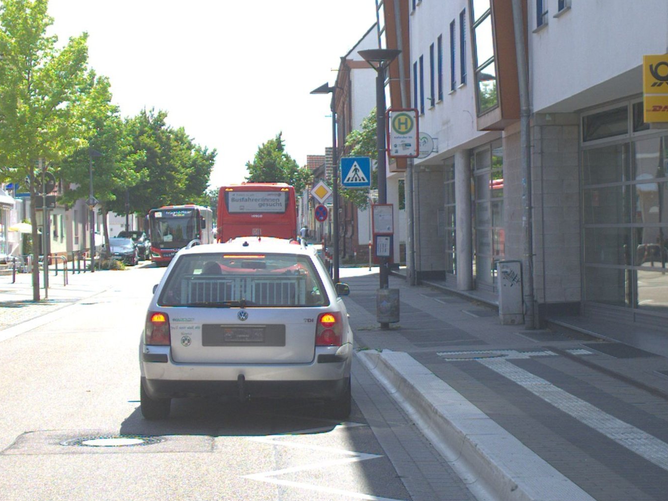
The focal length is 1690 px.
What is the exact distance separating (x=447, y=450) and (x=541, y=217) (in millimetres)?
13297

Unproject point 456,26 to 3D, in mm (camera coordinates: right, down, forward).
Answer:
(2720, -4943, 37795)

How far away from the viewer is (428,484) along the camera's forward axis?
34.0 ft

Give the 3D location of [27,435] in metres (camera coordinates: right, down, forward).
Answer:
(-2.37, 1.42, 13.05)

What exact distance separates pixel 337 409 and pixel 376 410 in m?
1.42

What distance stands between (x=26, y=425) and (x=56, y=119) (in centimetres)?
2878

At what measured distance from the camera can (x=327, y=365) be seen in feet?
42.1

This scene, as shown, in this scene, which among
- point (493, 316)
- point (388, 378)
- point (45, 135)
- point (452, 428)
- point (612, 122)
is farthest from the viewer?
point (45, 135)

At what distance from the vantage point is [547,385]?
15.1 meters

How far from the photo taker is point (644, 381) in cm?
1538

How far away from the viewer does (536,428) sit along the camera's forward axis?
39.1 feet

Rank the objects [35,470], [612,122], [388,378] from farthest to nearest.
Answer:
[612,122] → [388,378] → [35,470]

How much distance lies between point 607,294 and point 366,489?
1535 centimetres

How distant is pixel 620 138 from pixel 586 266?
221 centimetres

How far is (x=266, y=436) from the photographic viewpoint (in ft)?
42.1

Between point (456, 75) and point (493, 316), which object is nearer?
point (493, 316)

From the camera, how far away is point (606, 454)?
34.5 feet

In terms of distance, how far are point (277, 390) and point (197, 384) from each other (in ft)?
2.00

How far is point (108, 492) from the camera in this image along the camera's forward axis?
1004 centimetres

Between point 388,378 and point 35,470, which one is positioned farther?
point 388,378

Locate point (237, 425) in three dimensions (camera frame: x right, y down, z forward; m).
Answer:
(-0.77, 1.40, 13.61)

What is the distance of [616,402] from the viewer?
13499 millimetres

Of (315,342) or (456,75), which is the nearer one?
(315,342)
